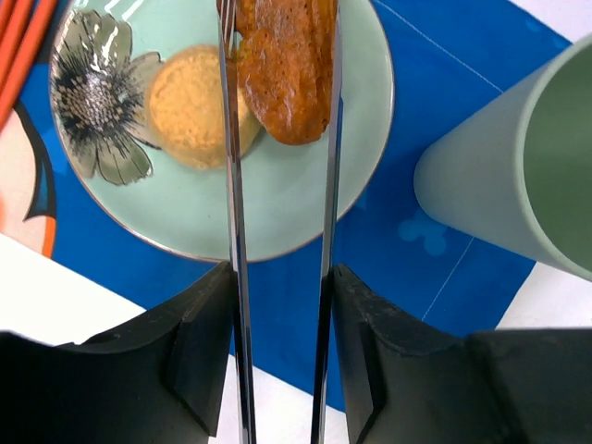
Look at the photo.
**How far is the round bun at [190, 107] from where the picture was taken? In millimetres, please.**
Approximately 186 millimetres.

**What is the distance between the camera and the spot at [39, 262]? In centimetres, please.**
Approximately 23.0 centimetres.

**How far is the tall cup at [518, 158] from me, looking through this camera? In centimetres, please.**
Approximately 11.5 centimetres.

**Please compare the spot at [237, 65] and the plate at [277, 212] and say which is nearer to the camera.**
The spot at [237, 65].

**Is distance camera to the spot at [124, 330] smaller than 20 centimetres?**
Yes.

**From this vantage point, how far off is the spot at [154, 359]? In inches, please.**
Approximately 2.6 inches.

